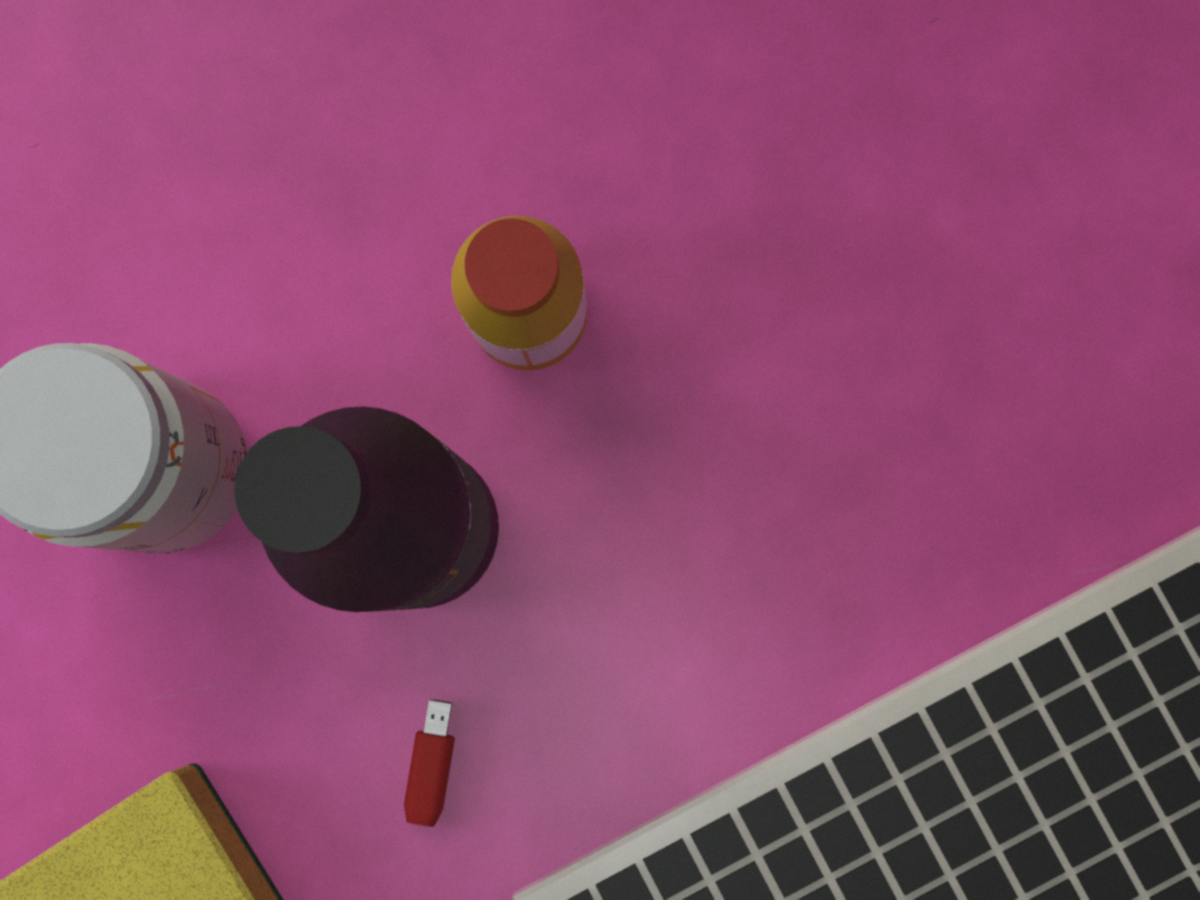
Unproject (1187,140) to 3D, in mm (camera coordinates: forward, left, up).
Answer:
(644, -220, 116)

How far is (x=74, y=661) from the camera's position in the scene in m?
0.636

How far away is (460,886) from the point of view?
62.6cm

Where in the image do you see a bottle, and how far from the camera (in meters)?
(367, 511), 0.422 meters

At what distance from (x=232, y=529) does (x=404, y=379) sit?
0.278ft

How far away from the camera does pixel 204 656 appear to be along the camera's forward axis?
25.00 inches

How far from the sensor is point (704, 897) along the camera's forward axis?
0.608m

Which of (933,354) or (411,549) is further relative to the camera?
(933,354)

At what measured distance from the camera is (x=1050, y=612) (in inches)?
24.32

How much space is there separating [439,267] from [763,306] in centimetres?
12.2

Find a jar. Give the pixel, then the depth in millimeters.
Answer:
(113, 451), 522 millimeters

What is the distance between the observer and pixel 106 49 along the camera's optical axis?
65.5cm

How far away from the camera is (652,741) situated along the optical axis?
629 millimetres

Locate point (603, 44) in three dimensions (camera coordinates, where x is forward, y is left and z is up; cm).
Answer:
(65.2, -0.1, 15.4)

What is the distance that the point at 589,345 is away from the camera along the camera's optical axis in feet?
2.106

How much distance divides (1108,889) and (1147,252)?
23.2 cm

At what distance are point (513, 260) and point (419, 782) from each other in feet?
0.642

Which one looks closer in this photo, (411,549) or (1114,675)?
(411,549)

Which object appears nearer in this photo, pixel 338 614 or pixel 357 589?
pixel 357 589
